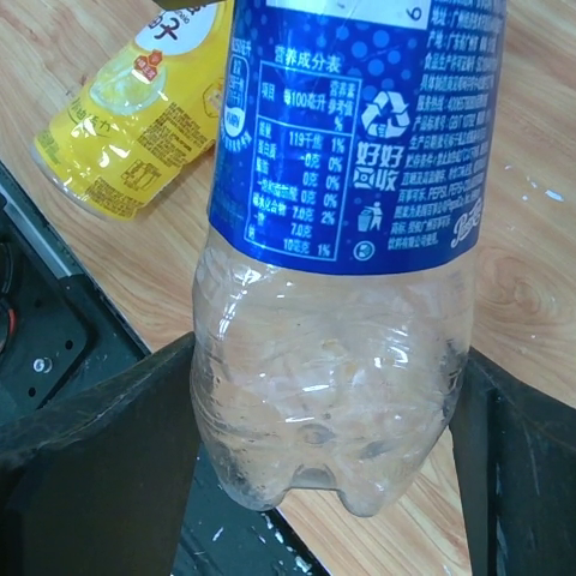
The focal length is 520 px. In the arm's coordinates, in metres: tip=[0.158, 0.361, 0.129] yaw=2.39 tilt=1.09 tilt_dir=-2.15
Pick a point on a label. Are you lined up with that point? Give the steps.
Label: at (358, 126)
Where the gripper would land, going straight down: (327, 347)
Gap right in the picture ≈ 0.034 m
Gap up in the picture ≈ 0.029 m
Picture right, in the arm's axes = (cos(yaw), sin(yaw)) = (cos(2.39), sin(2.39)) = (-0.731, 0.683)
Picture up, in the arm's axes = (-sin(yaw), cos(yaw)) = (-0.683, -0.731)
Move = gap right * picture right + gap up * picture up = 0.034 * (-0.731, 0.683) + 0.029 * (-0.683, -0.731) = (-0.045, 0.002) m
New position = tip + move = (0.158, 0.361) + (-0.045, 0.002) = (0.113, 0.363) m
Length of the move = sqrt((-0.045)^2 + 0.002^2) = 0.045 m
Lined up (within 0.02 m)? 0.045 >= 0.02, so no
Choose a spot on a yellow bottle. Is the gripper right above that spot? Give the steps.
Yellow bottle: at (135, 129)
Where the gripper would land, going straight down: (327, 347)
Gap right in the picture ≈ -0.131 m
Gap up in the picture ≈ 0.121 m
Picture right, in the arm's axes = (cos(yaw), sin(yaw)) = (cos(2.39), sin(2.39)) = (-0.731, 0.683)
Picture up, in the arm's axes = (-sin(yaw), cos(yaw)) = (-0.683, -0.731)
Move = gap right * picture right + gap up * picture up = -0.131 * (-0.731, 0.683) + 0.121 * (-0.683, -0.731) = (0.013, -0.178) m
New position = tip + move = (0.158, 0.361) + (0.013, -0.178) = (0.171, 0.183) m
Length of the move = sqrt(0.013^2 + (-0.178)^2) = 0.178 m
Lined up (within 0.02 m)? 0.178 >= 0.02, so no
